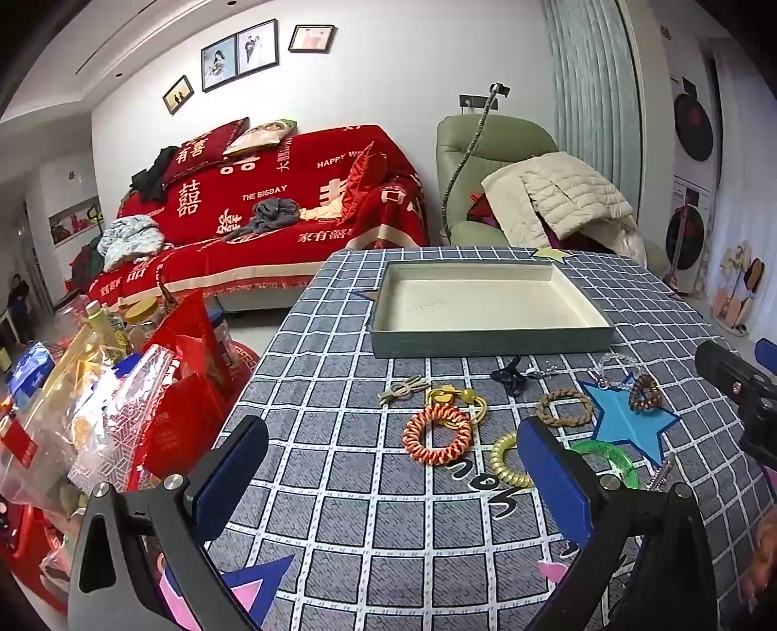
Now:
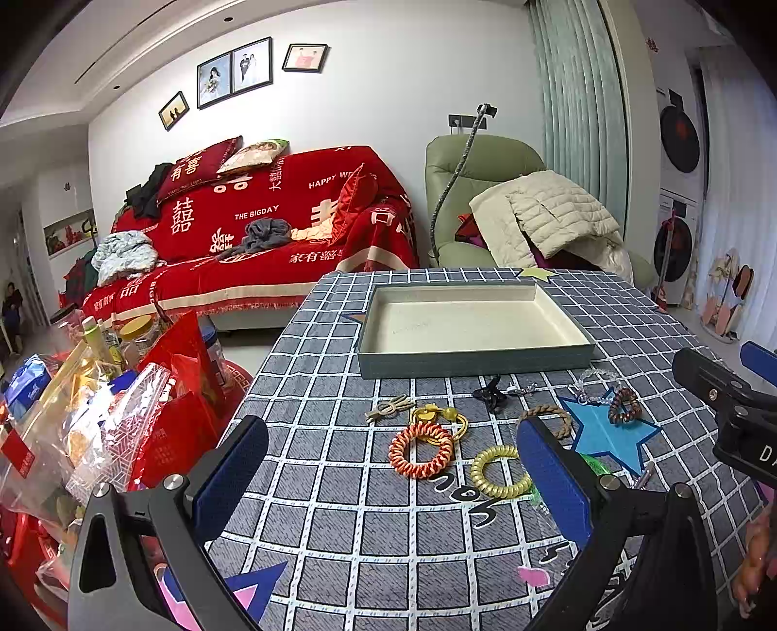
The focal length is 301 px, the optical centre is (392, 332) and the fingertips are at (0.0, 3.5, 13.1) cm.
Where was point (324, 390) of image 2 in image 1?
[334, 370]
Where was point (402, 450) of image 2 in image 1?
[418, 435]
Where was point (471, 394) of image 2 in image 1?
[489, 375]
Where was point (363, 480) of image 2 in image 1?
[376, 467]
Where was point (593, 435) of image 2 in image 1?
[614, 422]
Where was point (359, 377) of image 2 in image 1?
[371, 356]
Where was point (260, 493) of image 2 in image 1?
[265, 481]
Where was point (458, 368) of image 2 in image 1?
[475, 348]
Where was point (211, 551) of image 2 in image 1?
[214, 545]
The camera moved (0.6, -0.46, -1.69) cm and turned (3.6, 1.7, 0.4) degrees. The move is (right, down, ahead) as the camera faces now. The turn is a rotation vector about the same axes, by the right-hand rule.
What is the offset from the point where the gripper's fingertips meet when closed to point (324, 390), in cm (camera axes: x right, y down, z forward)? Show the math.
In image 1: (334, 370)
Lens distortion: small
Without the rotation = (334, 370) rotated by (-3.6, -1.7, -0.4) degrees = (324, 390)
Parallax in x = 324 - 324 = 0 px, too small to triangulate
Depth by eye ≈ 32.7 cm
Right of the camera ≈ -7.6 cm
Down from the camera ≈ 6.6 cm
From the fingertips = (right, down, depth) - fingertips = (-7.6, 6.6, 32.7) - (0.0, 3.5, 13.1) = (-7.6, 3.1, 19.6) cm
Between the fingers? no
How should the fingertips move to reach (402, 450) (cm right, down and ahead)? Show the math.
In image 1: (418, 435)
Lens distortion: small
Without the rotation = (418, 435) rotated by (-3.6, -1.7, -0.4) degrees = (410, 456)
Parallax in x = 410 - 402 = 8 px, too small to triangulate
Depth by eye ≈ 24.1 cm
Right of the camera ≈ 0.9 cm
Down from the camera ≈ 10.1 cm
From the fingertips = (right, down, depth) - fingertips = (0.9, 10.1, 24.1) - (0.0, 3.5, 13.1) = (0.9, 6.6, 11.0) cm
Between the fingers? no
